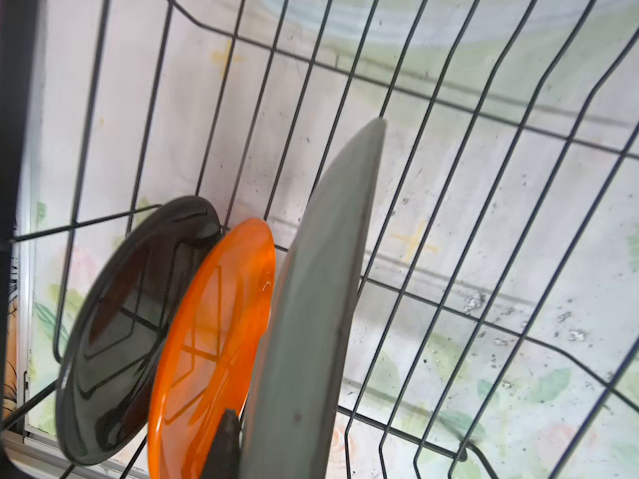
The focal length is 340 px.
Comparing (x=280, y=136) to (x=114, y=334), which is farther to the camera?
(x=280, y=136)

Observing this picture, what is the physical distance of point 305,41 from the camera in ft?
0.764

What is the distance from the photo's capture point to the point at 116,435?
0.164 metres

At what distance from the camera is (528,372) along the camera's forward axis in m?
0.284

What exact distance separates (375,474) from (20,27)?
360 millimetres

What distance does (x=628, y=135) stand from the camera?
9.66 inches

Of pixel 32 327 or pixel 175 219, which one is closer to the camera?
pixel 175 219

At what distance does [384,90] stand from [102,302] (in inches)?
8.15

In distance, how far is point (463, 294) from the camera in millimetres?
270

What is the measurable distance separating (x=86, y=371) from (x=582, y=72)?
31.1 centimetres

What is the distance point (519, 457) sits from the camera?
300 mm

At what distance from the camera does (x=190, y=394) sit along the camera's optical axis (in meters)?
0.158

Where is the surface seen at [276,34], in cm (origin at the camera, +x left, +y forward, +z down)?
(3.0, 23.2, -13.1)

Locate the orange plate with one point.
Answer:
[206,354]

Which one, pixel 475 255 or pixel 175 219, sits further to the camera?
pixel 475 255

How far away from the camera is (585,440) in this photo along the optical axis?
295 mm

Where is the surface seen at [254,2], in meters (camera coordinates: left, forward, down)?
(0.045, 0.228, -0.151)
